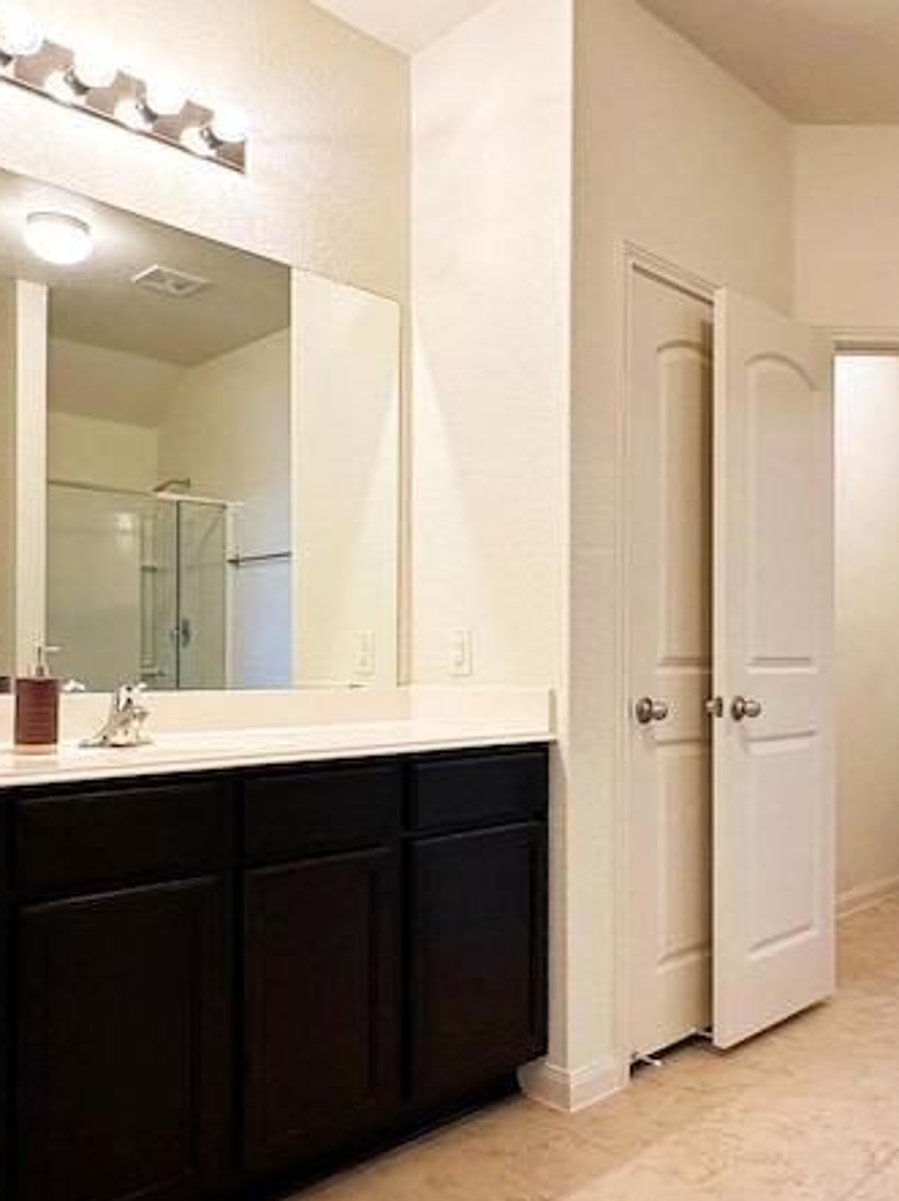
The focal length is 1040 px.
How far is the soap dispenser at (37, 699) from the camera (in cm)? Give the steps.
Edge pixels: (41, 644), (41, 753)
True size ≈ 20.3 cm
Size in the image = 753 - 644 = 109 px
Depth = focal length · true size / size in the image = 1040 · 20.3 / 109 = 193.7 cm
